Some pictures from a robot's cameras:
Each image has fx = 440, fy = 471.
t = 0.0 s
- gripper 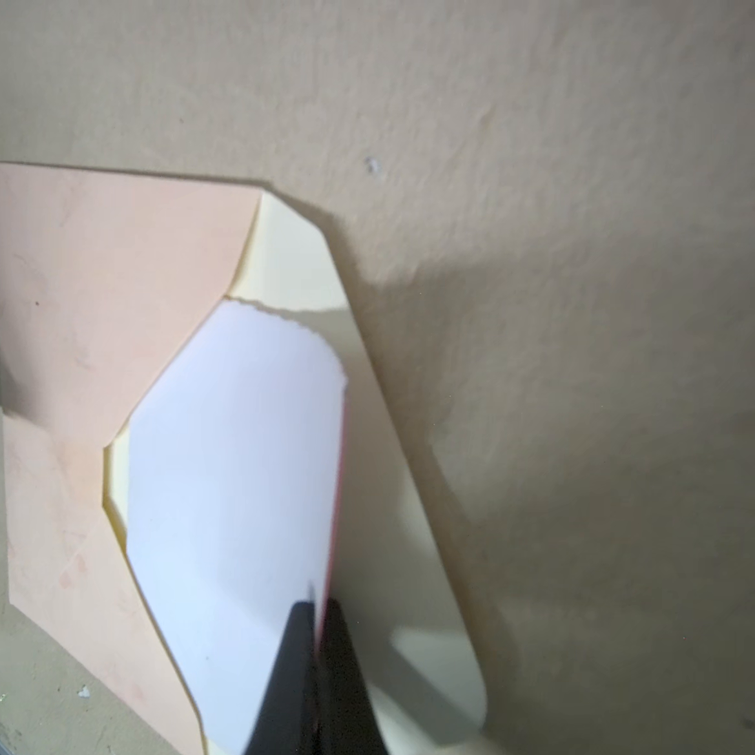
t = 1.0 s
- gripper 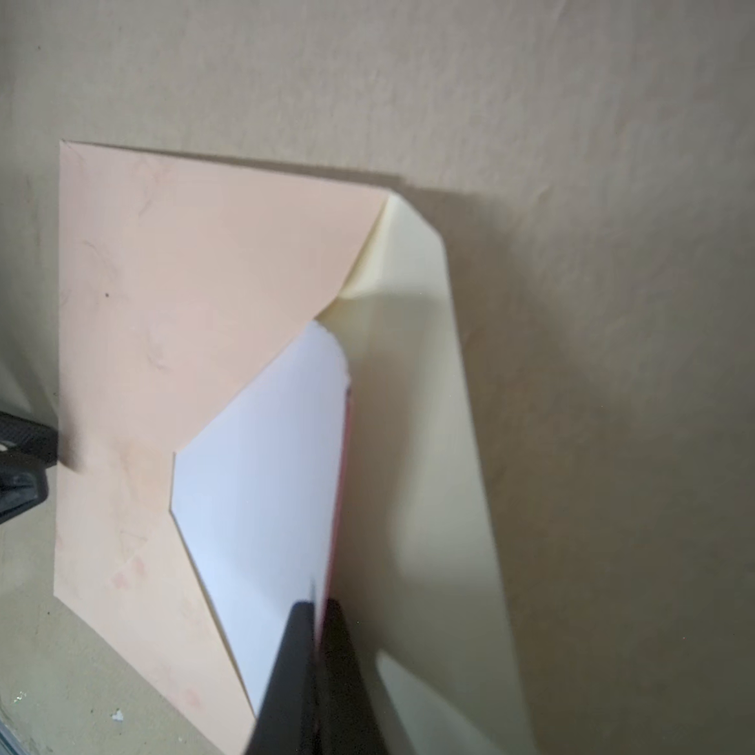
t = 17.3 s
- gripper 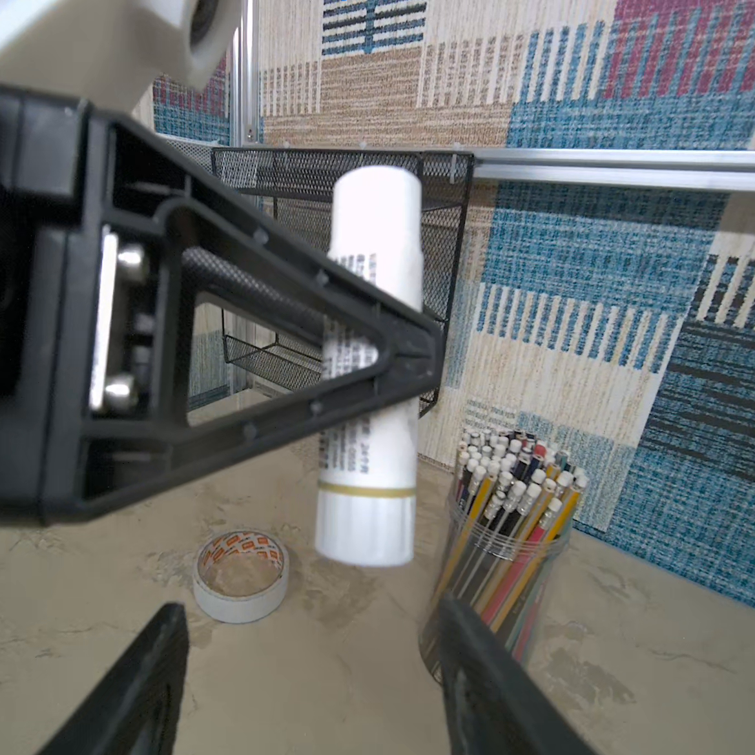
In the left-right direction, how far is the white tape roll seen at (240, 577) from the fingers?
6.8 centimetres to the left.
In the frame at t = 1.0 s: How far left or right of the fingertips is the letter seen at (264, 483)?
1.1 centimetres to the left.
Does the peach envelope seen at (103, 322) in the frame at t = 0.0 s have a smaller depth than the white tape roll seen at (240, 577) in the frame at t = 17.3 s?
Yes.
